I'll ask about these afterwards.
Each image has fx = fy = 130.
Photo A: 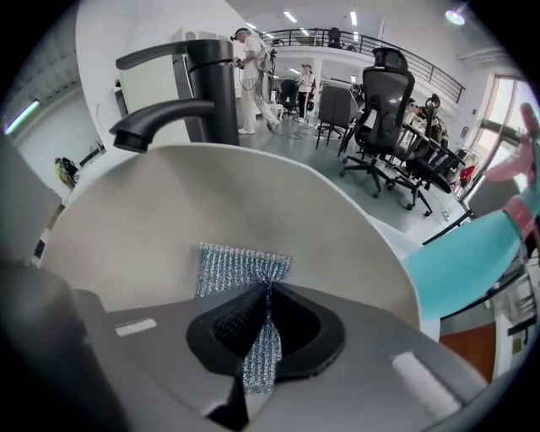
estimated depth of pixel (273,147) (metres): 1.576
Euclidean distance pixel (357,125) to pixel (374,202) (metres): 0.732
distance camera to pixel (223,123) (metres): 0.114
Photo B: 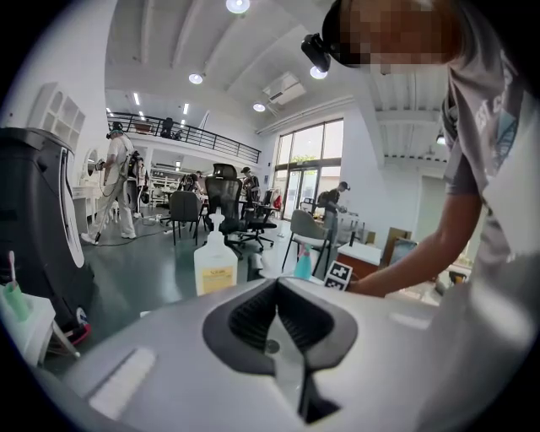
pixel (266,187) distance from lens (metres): 6.292
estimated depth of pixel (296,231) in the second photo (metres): 1.397
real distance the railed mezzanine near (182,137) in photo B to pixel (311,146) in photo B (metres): 5.642
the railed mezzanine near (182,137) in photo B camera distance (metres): 4.386
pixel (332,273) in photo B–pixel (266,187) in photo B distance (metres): 6.195
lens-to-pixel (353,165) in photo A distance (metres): 1.351
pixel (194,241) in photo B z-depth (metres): 1.929
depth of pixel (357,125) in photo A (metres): 0.886
